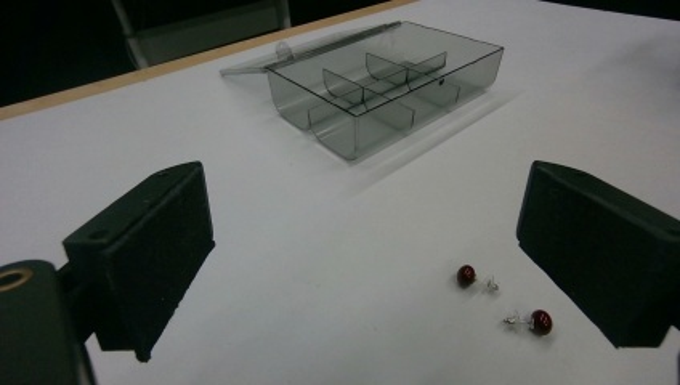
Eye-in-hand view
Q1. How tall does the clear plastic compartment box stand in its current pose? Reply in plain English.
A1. I'd say 47 mm.

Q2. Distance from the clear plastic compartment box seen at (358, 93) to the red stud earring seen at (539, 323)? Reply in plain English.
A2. My estimate is 235 mm.

